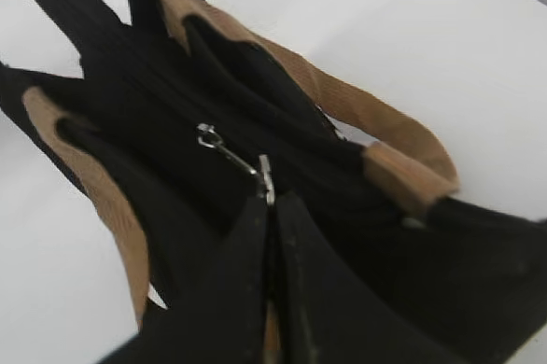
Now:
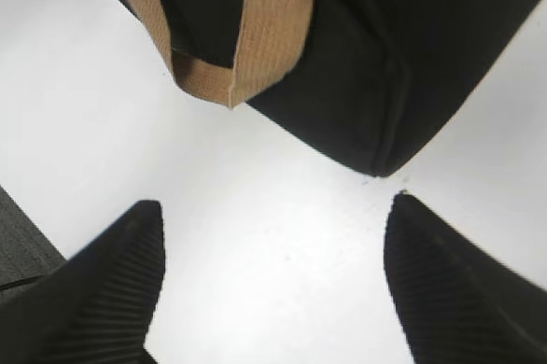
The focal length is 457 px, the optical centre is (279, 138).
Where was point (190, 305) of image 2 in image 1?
out of view
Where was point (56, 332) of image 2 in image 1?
on the gripper
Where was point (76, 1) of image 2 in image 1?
[28, 208]
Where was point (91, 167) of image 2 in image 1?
out of view
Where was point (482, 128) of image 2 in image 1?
out of view
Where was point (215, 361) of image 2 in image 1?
out of view
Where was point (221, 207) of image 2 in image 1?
out of view
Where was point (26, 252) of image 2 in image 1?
out of view
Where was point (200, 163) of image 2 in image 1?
out of view
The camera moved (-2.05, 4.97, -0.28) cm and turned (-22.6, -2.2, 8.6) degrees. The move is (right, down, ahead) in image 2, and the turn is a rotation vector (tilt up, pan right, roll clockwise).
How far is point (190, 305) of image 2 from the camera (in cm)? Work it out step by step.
In image 1: out of view, so can't triangulate
Estimated depth ≈ 33.7 cm
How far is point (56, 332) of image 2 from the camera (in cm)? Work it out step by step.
In image 1: it moves with the camera, so can't triangulate
Estimated depth ≈ 6.5 cm
